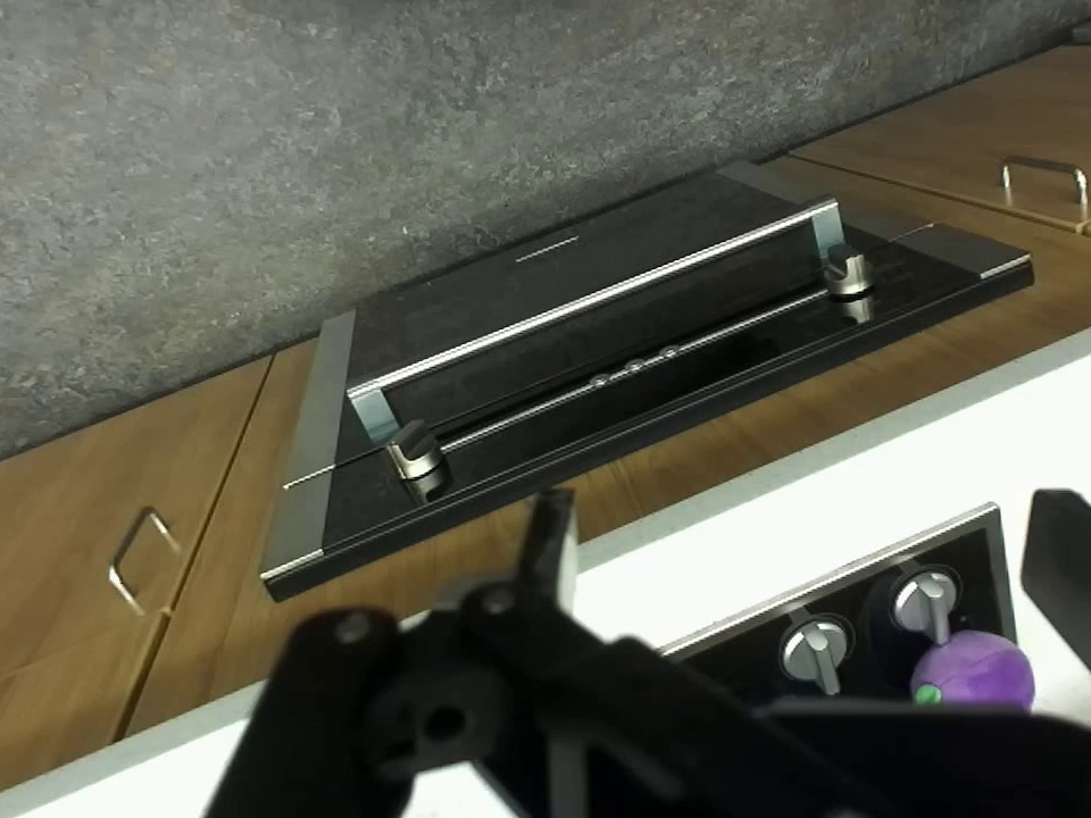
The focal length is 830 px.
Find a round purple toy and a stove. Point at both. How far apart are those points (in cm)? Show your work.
Round purple toy: at (974, 668), depth ≈ 48.7 cm
Stove: at (534, 361), depth ≈ 74.2 cm
Difference in the image plane ≈ 34.7 cm
Depth difference = 74.2 - 48.7 = 25.5 cm
Distance = √(difference in the image plane² + depth difference²) = √(34.7² + 25.5²) = 43.1 cm
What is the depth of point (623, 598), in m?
0.477
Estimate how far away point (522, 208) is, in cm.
125.6
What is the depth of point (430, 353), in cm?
74.0
